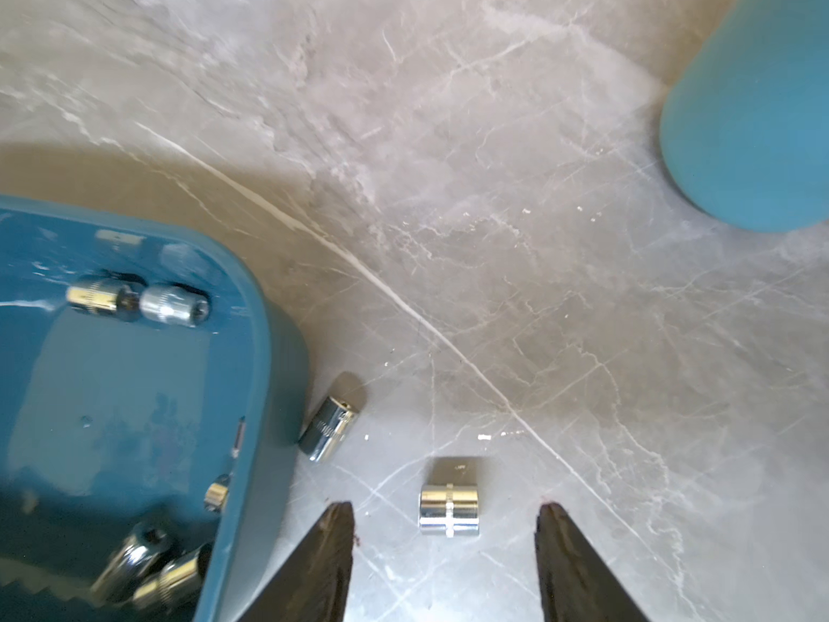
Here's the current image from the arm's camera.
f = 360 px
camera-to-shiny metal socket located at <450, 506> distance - 0.159 m
